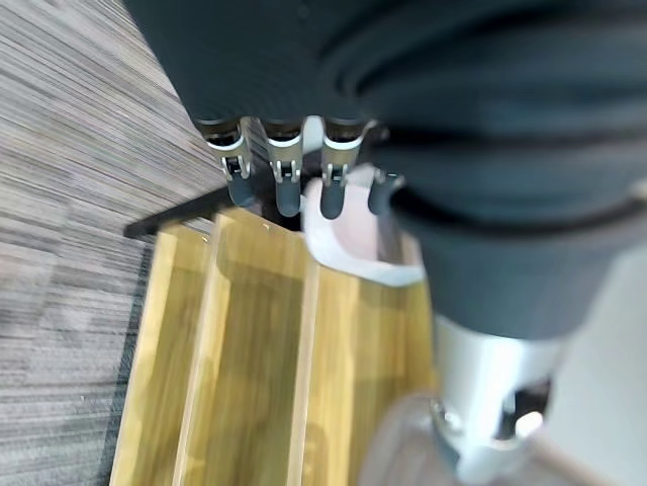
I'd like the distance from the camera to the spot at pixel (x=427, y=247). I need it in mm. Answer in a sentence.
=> Looking through the camera, the spot at pixel (x=427, y=247) is about 71mm away.
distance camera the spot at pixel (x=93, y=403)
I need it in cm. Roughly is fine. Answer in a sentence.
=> The camera is separated from the spot at pixel (x=93, y=403) by 50cm.
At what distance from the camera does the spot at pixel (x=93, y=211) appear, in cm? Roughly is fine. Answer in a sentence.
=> Measured from the camera, the spot at pixel (x=93, y=211) is 51cm away.
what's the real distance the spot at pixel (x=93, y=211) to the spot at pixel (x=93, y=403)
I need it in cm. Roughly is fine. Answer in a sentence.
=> A straight line from the spot at pixel (x=93, y=211) to the spot at pixel (x=93, y=403) would be 31cm long.
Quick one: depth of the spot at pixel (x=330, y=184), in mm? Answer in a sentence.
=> The estimated depth of the spot at pixel (x=330, y=184) from the camera is 141mm.
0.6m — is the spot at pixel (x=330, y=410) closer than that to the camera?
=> Yes
